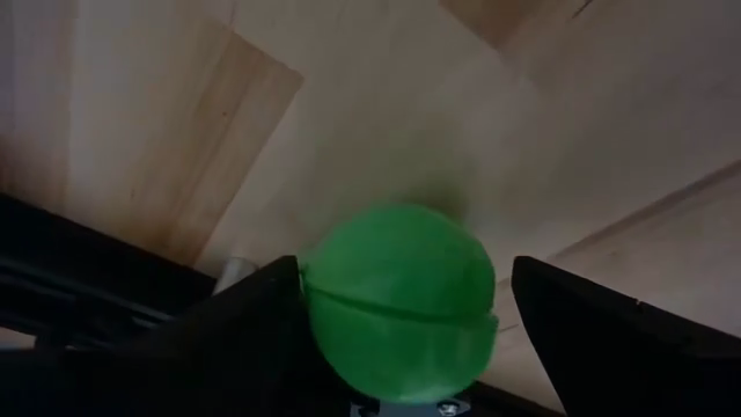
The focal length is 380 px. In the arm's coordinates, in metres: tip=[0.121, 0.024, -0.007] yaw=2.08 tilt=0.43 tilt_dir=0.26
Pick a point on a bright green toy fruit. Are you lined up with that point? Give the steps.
Bright green toy fruit: at (398, 302)
Spot straight below the gripper: (407, 277)
Error right in the picture ≈ -0.002 m
Error up in the picture ≈ 0.021 m, after correcting for the viewing angle (in raw pixels, the point is below the landing spot)
Picture right, in the arm's axes = (cos(yaw), sin(yaw)) = (cos(2.08), sin(2.08)) = (-0.487, 0.873)
Picture up, in the arm's axes = (-sin(yaw), cos(yaw)) = (-0.873, -0.487)
Move = error right × picture right + error up × picture up = -0.002 × (-0.487, 0.873) + 0.021 × (-0.873, -0.487) = (-0.017, -0.012) m
Goal = tip + move = (0.121, 0.024) + (-0.017, -0.012) = (0.104, 0.012) m
Distance to move = √((-0.017)² + (-0.012)²) = 0.021 m
Lined up (within 0.02 m)? 0.021 ≥ 0.02, so no
